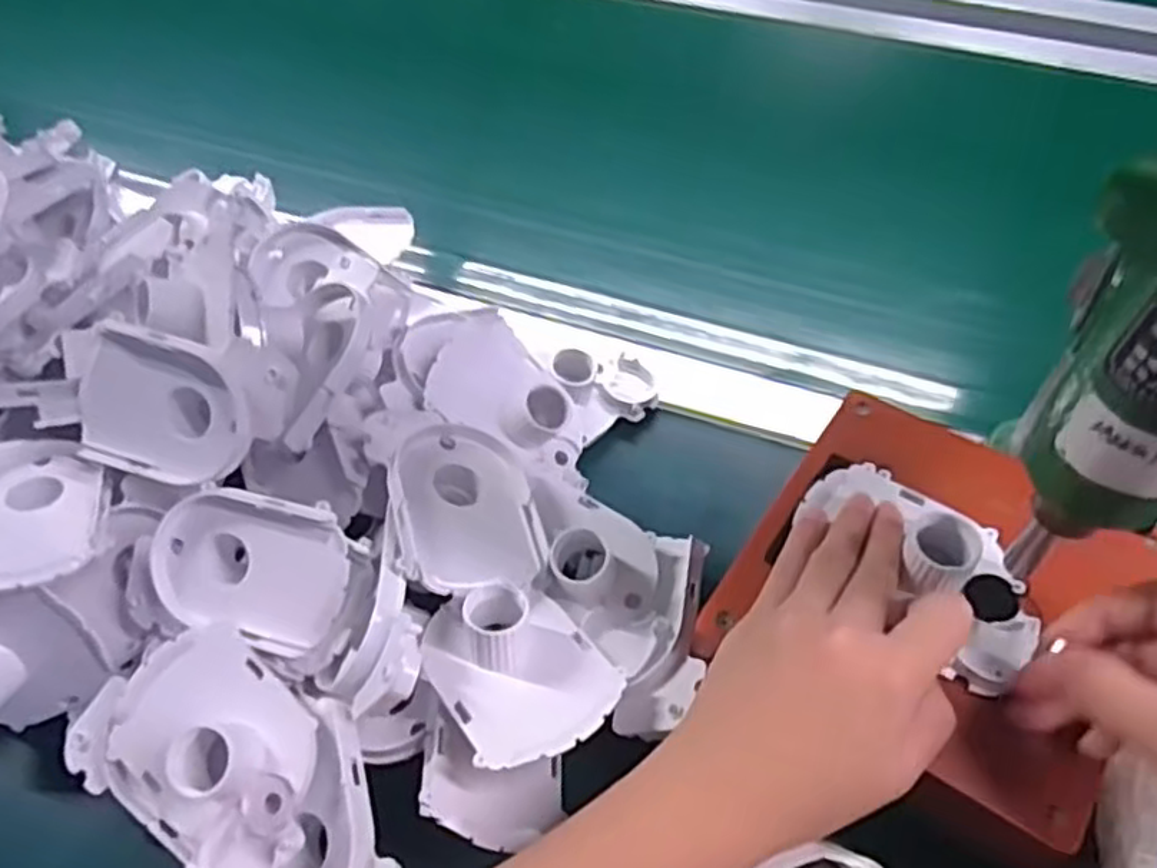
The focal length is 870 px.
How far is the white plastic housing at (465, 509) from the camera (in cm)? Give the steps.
Opposite edges: (455, 424), (455, 595)
Physical size ~ 7.8 cm
Apparent size = 595 - 424 = 171 px
Distance = focal length * physical size / apparent size = 870 * 7.8 / 171 = 39.7 cm
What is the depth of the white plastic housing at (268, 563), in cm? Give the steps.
Opposite edges: (149, 553), (360, 553)
Physical size ~ 9.7 cm
Apparent size = 360 - 149 = 211 px
Distance = focal length * physical size / apparent size = 870 * 9.7 / 211 = 40.0 cm
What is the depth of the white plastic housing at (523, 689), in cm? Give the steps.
Opposite edges: (473, 589), (568, 751)
Physical size ~ 7.6 cm
Apparent size = sqrt((568 - 473)**2 + (751 - 589)**2) = 188 px
Distance = focal length * physical size / apparent size = 870 * 7.6 / 188 = 35.2 cm
